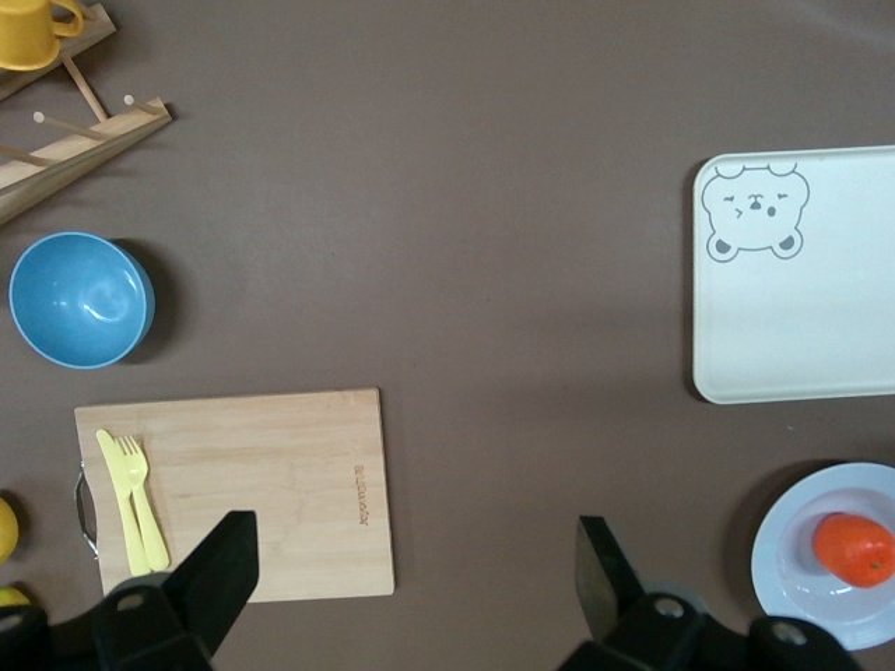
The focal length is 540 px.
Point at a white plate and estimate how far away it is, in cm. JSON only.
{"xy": [793, 227], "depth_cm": 57.8}
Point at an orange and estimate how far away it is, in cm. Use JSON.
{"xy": [853, 545], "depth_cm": 56.8}
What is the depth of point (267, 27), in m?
0.548
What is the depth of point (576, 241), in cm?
58.0
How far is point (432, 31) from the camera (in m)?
0.551
